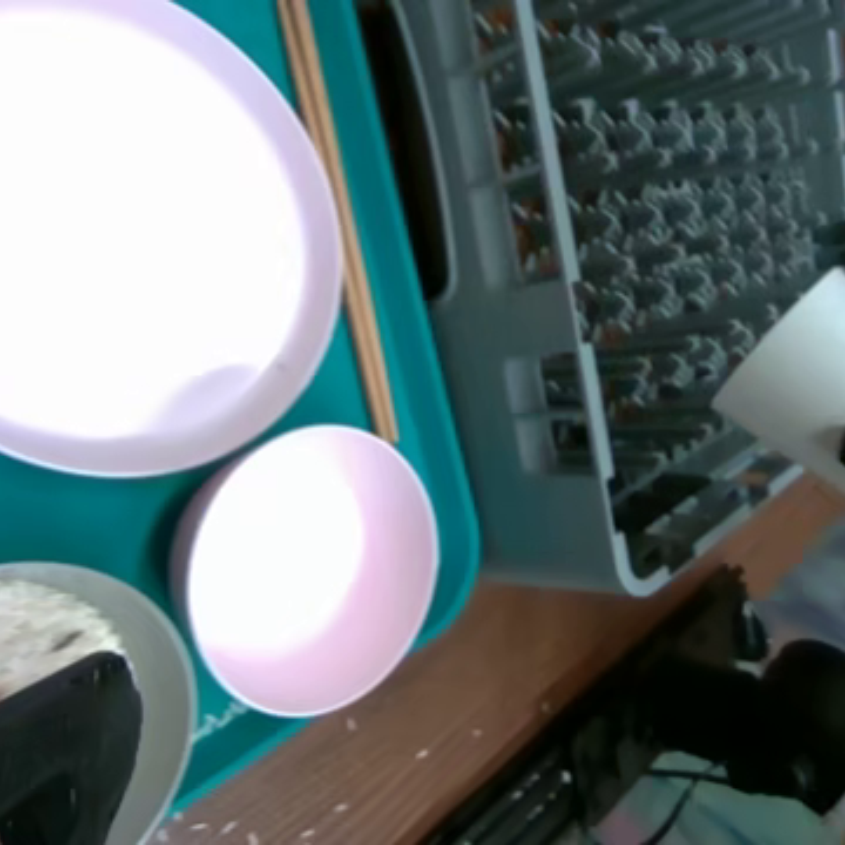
### Compute the depth of the bowl at x=306, y=548 in camera coordinates.
A) 16.4 centimetres
B) 7.6 centimetres
C) 75.9 centimetres
D) 35.3 centimetres
D) 35.3 centimetres

### Wider than 20 centimetres? I mean the bowl at x=306, y=548.
A) No
B) Yes
A) No

